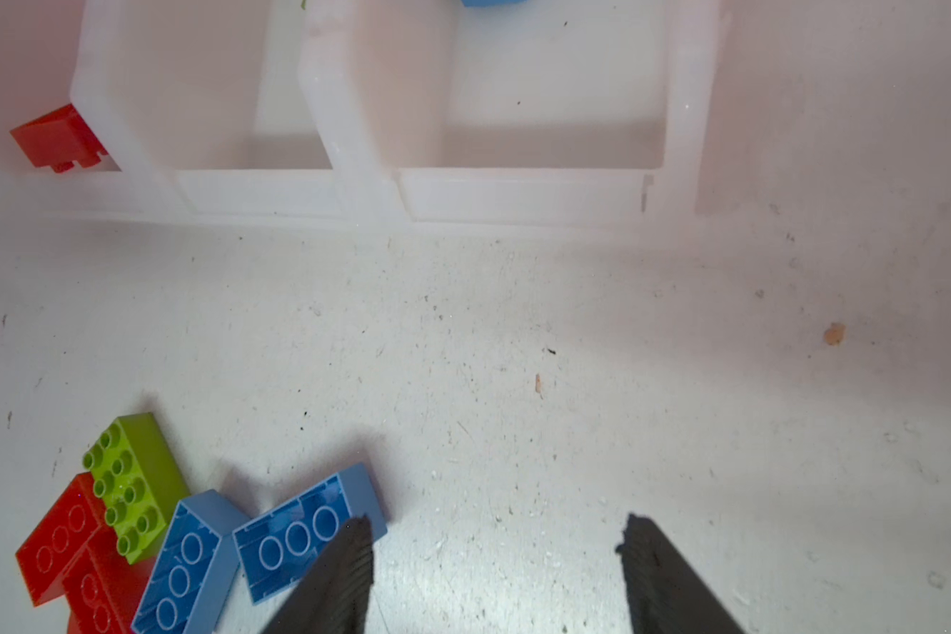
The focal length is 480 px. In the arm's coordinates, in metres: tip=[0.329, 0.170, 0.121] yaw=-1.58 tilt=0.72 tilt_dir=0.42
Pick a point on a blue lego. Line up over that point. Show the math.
Blue lego: pixel (196, 563)
Where the gripper would land: (578, 447)
Error right in the image: about -0.180 m
Error up in the image: about -0.056 m
Image right, in the arm's axes = (cos(yaw), sin(yaw)) = (cos(-1.58), sin(-1.58)) = (-0.009, -1.000)
Image up, in the arm's axes = (-sin(yaw), cos(yaw)) = (1.000, -0.009)
Move = error right * image right + error up * image up = -0.180 * (-0.009, -1.000) + (-0.056) * (1.000, -0.009) = (-0.054, 0.181) m
New position = tip + move = (0.329, 0.170) + (-0.054, 0.181) = (0.275, 0.351) m
Distance to move = sqrt((-0.054)^2 + 0.181^2) = 0.189 m
Already lined up (within 0.02 m)? 0.189 >= 0.02, so no
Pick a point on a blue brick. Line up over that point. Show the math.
Blue brick: pixel (286, 536)
Where the gripper would land: (578, 447)
Error right in the image: about -0.126 m
Error up in the image: about -0.037 m
Image right, in the arm's axes = (cos(yaw), sin(yaw)) = (cos(-1.58), sin(-1.58)) = (-0.009, -1.000)
Image up, in the arm's axes = (-sin(yaw), cos(yaw)) = (1.000, -0.009)
Move = error right * image right + error up * image up = -0.126 * (-0.009, -1.000) + (-0.037) * (1.000, -0.009) = (-0.036, 0.126) m
New position = tip + move = (0.329, 0.170) + (-0.036, 0.126) = (0.293, 0.296) m
Distance to move = sqrt((-0.036)^2 + 0.126^2) = 0.131 m
Already lined up (within 0.02 m)? 0.131 >= 0.02, so no
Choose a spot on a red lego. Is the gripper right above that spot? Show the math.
Red lego: pixel (58, 141)
Where the gripper would land: (578, 447)
Error right in the image: about -0.247 m
Error up in the image: about 0.138 m
Image right, in the arm's axes = (cos(yaw), sin(yaw)) = (cos(-1.58), sin(-1.58)) = (-0.009, -1.000)
Image up, in the arm's axes = (-sin(yaw), cos(yaw)) = (1.000, -0.009)
Move = error right * image right + error up * image up = -0.247 * (-0.009, -1.000) + 0.138 * (1.000, -0.009) = (0.140, 0.246) m
New position = tip + move = (0.329, 0.170) + (0.140, 0.246) = (0.469, 0.416) m
Distance to move = sqrt(0.140^2 + 0.246^2) = 0.283 m
Lined up (within 0.02 m)? 0.283 >= 0.02, so no
